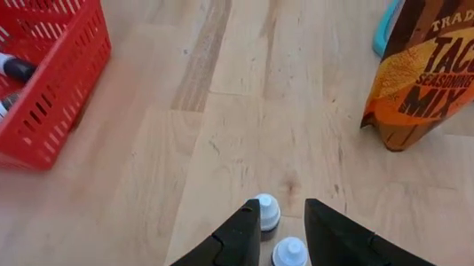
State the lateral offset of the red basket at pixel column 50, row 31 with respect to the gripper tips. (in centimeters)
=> 19.2 cm to the left
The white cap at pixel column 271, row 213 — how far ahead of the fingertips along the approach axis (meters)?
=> about 0.035 m
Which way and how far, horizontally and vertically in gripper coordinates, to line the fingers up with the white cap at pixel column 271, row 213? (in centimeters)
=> 0.2 cm to the left and 2.2 cm down
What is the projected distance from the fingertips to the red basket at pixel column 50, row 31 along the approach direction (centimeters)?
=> about 18.0 cm
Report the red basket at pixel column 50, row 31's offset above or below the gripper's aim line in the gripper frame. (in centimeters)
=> 7.5 cm up
